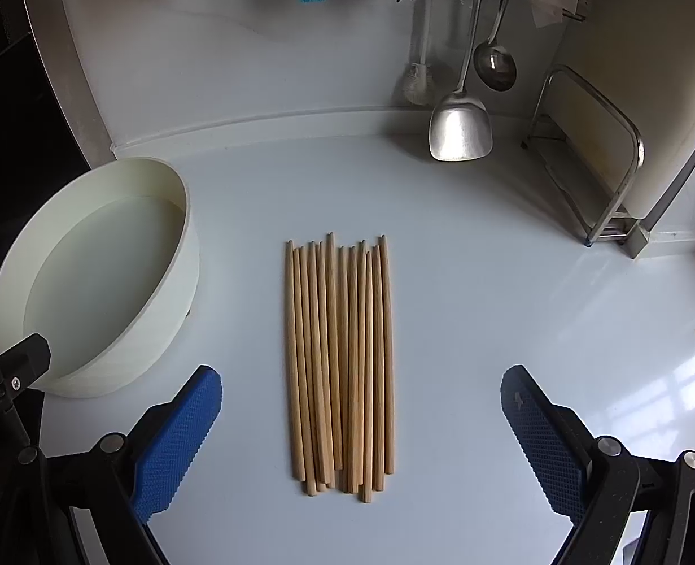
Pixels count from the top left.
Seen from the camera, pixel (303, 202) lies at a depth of 40.5 cm.
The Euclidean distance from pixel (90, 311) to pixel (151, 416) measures 30.6 cm.
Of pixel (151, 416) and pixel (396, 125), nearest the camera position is pixel (151, 416).
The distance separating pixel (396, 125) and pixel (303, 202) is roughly 19.9 cm.
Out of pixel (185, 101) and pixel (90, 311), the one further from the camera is pixel (185, 101).
